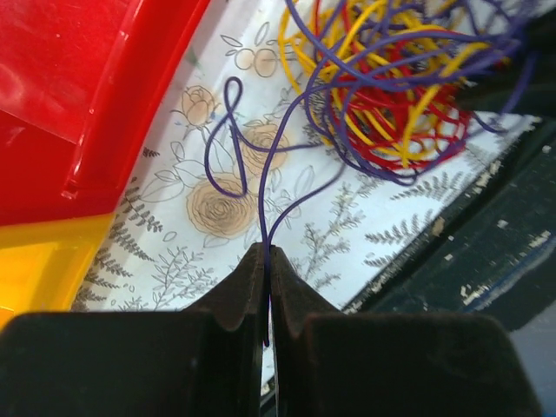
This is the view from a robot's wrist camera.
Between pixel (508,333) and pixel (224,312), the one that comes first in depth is pixel (224,312).
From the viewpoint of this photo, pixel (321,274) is 22.5 centimetres away.
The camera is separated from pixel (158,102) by 13.5 centimetres.
